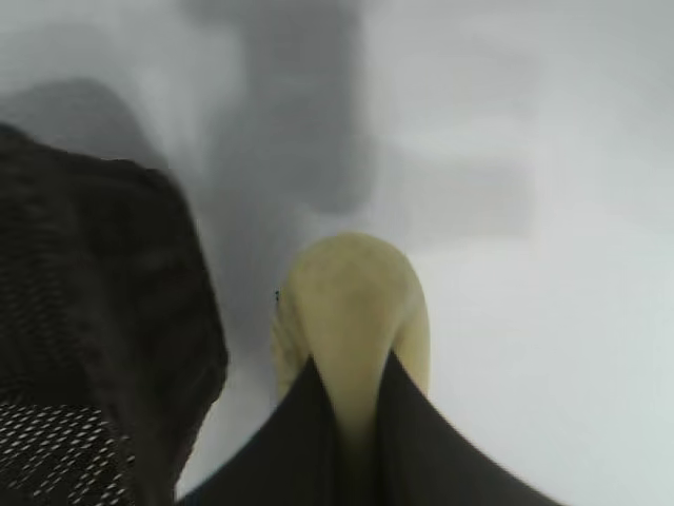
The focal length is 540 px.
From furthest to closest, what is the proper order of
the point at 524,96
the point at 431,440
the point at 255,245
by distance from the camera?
the point at 255,245 → the point at 524,96 → the point at 431,440

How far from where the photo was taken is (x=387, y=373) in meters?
0.099

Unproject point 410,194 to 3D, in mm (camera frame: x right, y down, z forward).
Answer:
(33, -22, 259)

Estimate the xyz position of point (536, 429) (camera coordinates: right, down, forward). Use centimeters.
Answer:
(9.3, 8.9, 25.8)

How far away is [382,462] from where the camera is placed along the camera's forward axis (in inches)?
2.93

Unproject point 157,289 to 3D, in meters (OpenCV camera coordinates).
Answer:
(-0.077, 0.020, 0.227)

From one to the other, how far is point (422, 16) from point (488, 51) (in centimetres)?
3.3

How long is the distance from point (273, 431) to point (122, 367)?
131 millimetres

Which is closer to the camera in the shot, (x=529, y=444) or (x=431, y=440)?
(x=431, y=440)

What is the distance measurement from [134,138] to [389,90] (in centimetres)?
15.3

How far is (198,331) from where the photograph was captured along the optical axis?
257 millimetres

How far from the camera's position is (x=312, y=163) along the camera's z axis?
0.899 ft

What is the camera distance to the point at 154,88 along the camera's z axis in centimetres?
30.0

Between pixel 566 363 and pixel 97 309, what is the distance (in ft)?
0.651

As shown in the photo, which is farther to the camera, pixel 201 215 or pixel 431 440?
pixel 201 215

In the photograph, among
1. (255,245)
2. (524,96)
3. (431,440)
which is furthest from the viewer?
(255,245)

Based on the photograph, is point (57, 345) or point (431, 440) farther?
point (57, 345)

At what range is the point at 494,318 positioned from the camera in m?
0.255

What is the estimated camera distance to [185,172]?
0.303 meters

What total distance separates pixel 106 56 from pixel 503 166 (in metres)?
0.225

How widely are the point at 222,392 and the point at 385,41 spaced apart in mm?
216

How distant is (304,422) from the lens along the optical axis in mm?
84

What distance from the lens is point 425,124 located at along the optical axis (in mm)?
250
